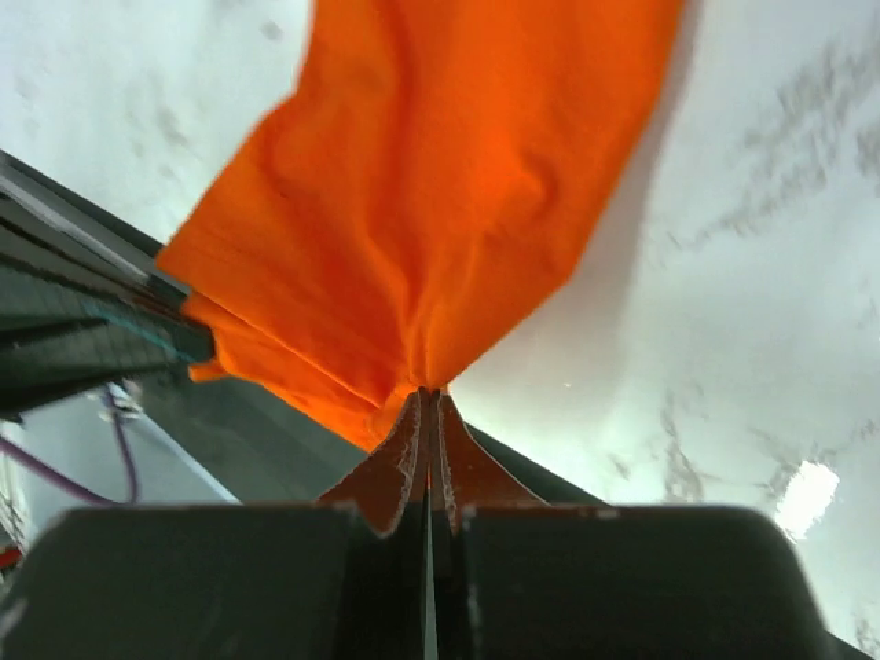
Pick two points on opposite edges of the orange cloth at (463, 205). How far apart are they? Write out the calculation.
Actual size ≈ 12.1 cm
Edge pixels: (290, 98), (569, 271)
Size in the image = √((569 − 290)² + (271 − 98)²) = 328 px
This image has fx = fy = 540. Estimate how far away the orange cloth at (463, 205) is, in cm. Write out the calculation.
Depth = focal length × actual size ÷ size in the image = 540 × 12.1 ÷ 328 = 19.9 cm
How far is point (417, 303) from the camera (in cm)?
18.5
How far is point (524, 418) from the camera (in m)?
0.218
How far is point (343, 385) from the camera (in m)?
0.178
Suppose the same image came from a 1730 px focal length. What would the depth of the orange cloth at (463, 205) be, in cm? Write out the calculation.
Depth = focal length × actual size ÷ size in the image = 1730 × 12.1 ÷ 328 = 63.8 cm
